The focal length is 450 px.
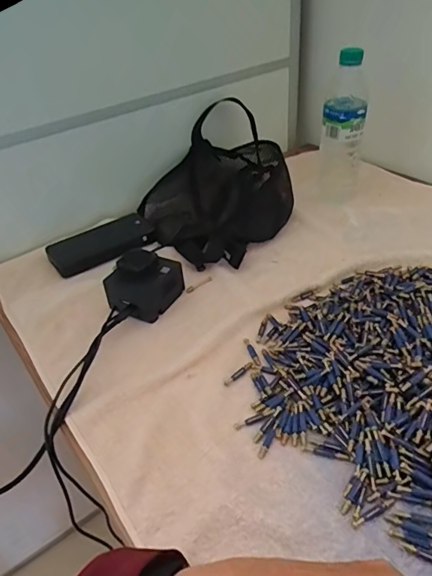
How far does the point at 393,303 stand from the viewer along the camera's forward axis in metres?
0.518

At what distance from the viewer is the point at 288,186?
68.2cm

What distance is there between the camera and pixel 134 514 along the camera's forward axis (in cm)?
36.7

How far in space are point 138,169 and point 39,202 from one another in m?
0.191

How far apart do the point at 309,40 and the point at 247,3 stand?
0.171 meters

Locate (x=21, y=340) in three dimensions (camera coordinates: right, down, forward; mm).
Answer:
(-226, 60, 527)

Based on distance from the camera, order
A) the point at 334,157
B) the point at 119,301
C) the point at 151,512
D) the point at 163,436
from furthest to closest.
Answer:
the point at 334,157 > the point at 119,301 > the point at 163,436 > the point at 151,512

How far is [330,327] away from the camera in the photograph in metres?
0.492

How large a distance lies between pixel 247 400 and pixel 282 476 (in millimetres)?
84

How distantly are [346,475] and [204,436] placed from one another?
0.419 ft

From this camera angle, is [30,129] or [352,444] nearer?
[352,444]

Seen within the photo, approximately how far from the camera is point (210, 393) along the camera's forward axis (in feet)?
1.507

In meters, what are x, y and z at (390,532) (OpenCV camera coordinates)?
(0.131, 0.184, 0.340)

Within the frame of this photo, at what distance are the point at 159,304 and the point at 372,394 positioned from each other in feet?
0.872

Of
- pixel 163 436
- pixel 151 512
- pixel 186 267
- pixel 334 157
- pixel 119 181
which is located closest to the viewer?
pixel 151 512

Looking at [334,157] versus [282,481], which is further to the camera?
[334,157]

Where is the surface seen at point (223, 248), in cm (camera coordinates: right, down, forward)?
(1.1, -5.4, 62.1)

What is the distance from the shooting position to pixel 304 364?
462 mm

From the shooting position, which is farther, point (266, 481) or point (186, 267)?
point (186, 267)

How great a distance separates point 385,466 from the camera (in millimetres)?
372

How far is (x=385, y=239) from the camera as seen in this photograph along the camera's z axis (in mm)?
624

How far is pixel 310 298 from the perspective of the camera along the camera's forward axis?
560mm

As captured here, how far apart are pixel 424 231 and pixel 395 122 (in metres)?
0.236
